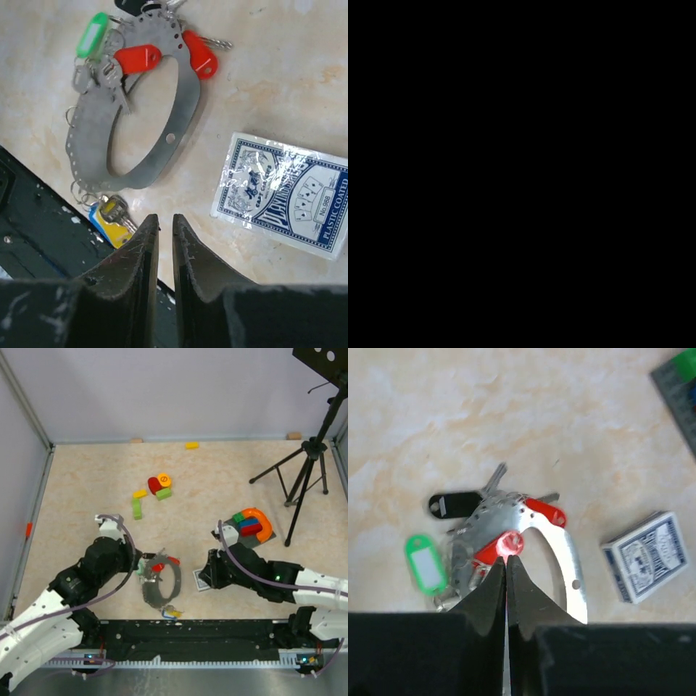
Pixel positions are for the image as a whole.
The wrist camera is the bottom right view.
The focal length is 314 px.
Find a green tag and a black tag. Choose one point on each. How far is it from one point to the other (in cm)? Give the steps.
Green tag: at (426, 564), depth ≈ 24.3 cm
Black tag: at (453, 503), depth ≈ 25.5 cm
Difference in the image plane ≈ 5.1 cm
Depth difference = 25.5 - 24.3 = 1.2 cm
Distance = sqrt(difference in the image plane^2 + depth difference^2) = sqrt(5.1^2 + 1.2^2) = 5.2 cm
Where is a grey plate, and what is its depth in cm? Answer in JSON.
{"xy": [689, 420], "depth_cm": 36.5}
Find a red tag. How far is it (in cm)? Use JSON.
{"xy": [499, 549], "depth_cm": 25.8}
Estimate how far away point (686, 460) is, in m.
0.370
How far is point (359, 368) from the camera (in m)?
0.240
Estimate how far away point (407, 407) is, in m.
0.251
